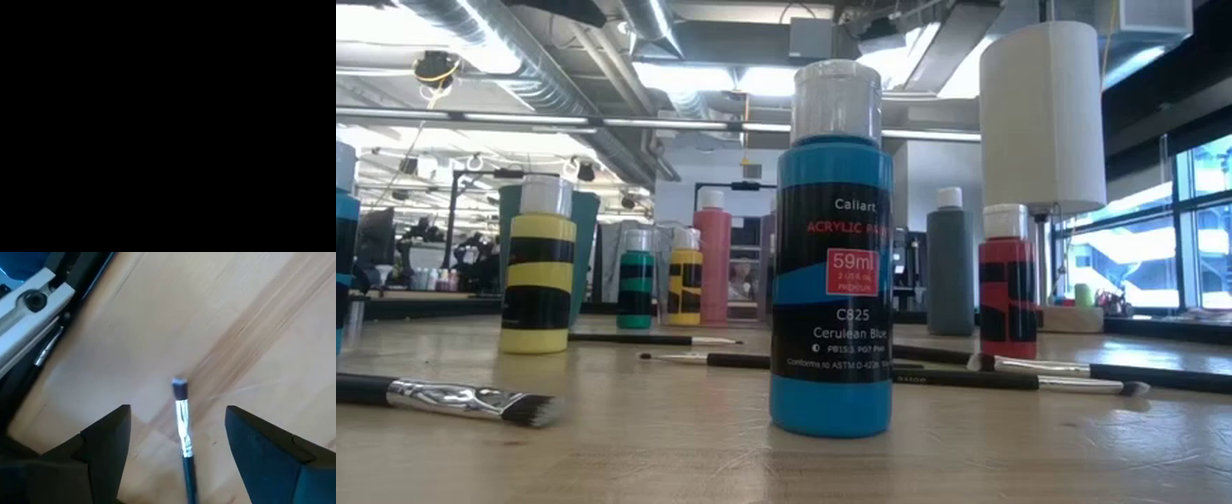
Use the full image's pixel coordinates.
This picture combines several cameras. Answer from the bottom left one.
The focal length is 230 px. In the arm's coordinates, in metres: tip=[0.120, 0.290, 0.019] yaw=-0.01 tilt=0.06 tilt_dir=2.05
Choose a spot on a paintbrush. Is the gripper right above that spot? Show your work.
Paintbrush: pixel (181, 416)
Spot straight below the gripper: (178, 393)
Error right in the image ≈ 0.002 m
Error up in the image ≈ -0.016 m
Image right, in the arm's axes = (cos(yaw), sin(yaw)) = (cos(-0.01), sin(-0.01)) = (1.000, -0.010)
Image up, in the arm's axes = (-sin(yaw), cos(yaw)) = (0.010, 1.000)
Move = error right × image right + error up × image up = 0.002 × (1.000, -0.010) + (-0.016) × (0.010, 1.000) = (0.002, -0.016) m
Goal = tip + move = (0.120, 0.290) + (0.002, -0.016) = (0.122, 0.274) m
Length of the move = √(0.002² + (-0.016)²) = 0.016 m
Lined up (within 0.02 m)? 0.016 < 0.02, so yes
